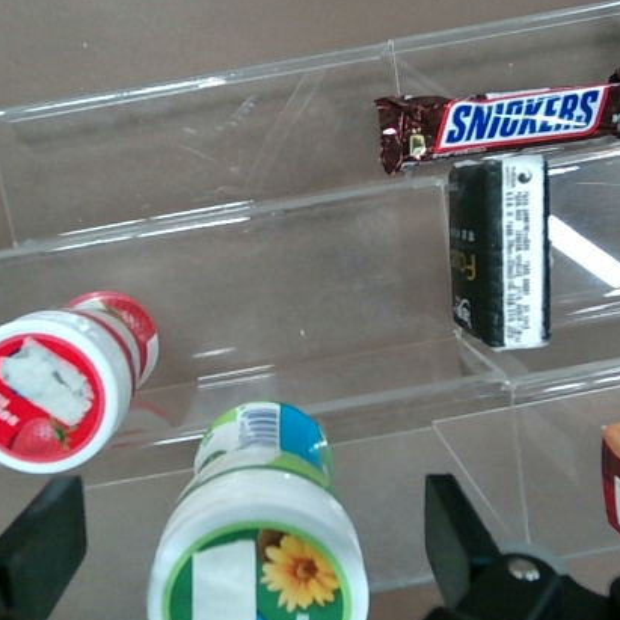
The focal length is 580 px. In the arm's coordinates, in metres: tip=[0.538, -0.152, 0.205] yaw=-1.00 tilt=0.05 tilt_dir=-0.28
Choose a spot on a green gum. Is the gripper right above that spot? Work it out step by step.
Green gum: at (260, 560)
Spot straight below the gripper: (257, 481)
Offset right in the image ~ 0.001 m
Offset up in the image ~ -0.011 m
Image right, in the arm's axes = (cos(yaw), sin(yaw)) = (cos(-1.00), sin(-1.00)) = (0.540, -0.841)
Image up, in the arm's axes = (-sin(yaw), cos(yaw)) = (0.841, 0.540)
Move = offset right * image right + offset up * image up = 0.001 * (0.540, -0.841) + (-0.011) * (0.841, 0.540) = (-0.009, -0.007) m
Target = tip + move = (0.538, -0.152) + (-0.009, -0.007) = (0.529, -0.159) m
Length of the move = sqrt((-0.009)**2 + (-0.007)**2) = 0.011 m
Lined up (within 0.02 m)? 0.011 < 0.02, so yes
